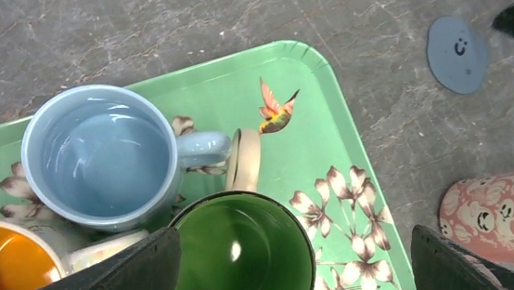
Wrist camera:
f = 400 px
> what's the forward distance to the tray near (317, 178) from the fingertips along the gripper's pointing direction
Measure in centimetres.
Close to 17.0 centimetres.
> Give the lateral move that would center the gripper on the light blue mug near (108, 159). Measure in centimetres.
15.4 centimetres to the left, approximately.
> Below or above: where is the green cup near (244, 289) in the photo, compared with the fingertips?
In the photo, the green cup near (244, 289) is below the fingertips.
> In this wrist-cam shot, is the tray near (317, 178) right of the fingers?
yes
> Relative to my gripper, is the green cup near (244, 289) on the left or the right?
Left, that's it.
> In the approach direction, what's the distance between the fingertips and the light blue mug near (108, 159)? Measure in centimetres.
14.5 centimetres along the approach axis.
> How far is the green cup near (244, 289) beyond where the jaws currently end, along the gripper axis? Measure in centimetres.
Approximately 6.9 centimetres.
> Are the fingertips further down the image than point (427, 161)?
Yes.
